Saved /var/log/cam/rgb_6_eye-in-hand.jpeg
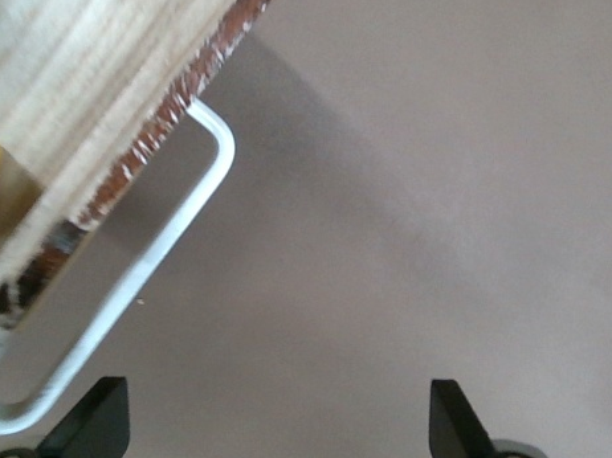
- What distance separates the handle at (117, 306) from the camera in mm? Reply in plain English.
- The estimated depth of the handle at (117, 306) from the camera is 226 mm.
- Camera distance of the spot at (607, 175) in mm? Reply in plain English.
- The scene depth at the spot at (607, 175) is 465 mm.
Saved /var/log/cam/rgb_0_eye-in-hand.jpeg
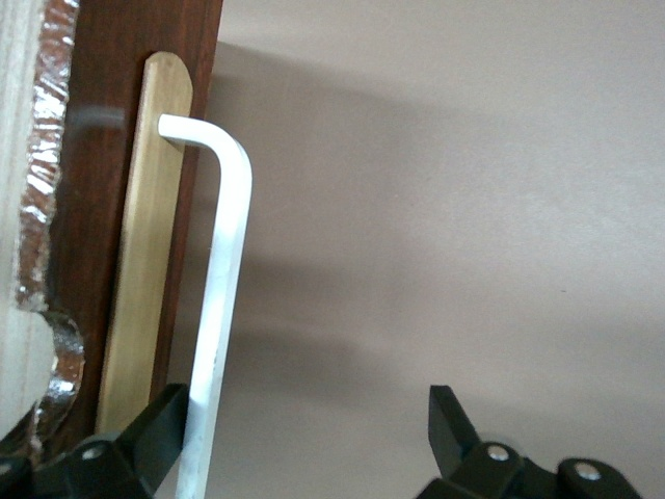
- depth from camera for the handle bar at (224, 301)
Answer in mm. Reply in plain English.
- From the viewpoint of this photo, the handle bar at (224, 301) is 140 mm away.
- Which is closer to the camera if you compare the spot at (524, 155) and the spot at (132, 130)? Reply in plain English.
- Between the spot at (524, 155) and the spot at (132, 130), the one closer to the camera is the spot at (132, 130).
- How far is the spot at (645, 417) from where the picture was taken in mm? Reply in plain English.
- The spot at (645, 417) sits 259 mm from the camera.
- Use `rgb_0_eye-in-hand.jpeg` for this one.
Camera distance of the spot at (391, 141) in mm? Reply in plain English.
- The spot at (391, 141) appears at a camera distance of 274 mm.
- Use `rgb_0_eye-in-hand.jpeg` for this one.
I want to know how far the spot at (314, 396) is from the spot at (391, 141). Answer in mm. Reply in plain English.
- Between the spot at (314, 396) and the spot at (391, 141), the distance is 186 mm.
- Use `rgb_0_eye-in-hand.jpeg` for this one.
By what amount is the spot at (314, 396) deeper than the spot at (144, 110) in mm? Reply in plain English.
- The distance from the camera to the spot at (314, 396) exceeds that to the spot at (144, 110) by 148 mm.
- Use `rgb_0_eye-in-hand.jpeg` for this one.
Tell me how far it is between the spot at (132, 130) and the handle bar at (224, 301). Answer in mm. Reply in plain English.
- The 3D distance between the spot at (132, 130) and the handle bar at (224, 301) comes to 68 mm.
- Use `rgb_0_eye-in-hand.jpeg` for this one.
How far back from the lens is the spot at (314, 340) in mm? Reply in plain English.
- The camera is separated from the spot at (314, 340) by 286 mm.
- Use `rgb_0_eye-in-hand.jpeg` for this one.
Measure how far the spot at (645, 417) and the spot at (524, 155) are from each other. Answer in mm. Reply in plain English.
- Straight-line distance, the spot at (645, 417) to the spot at (524, 155): 187 mm.
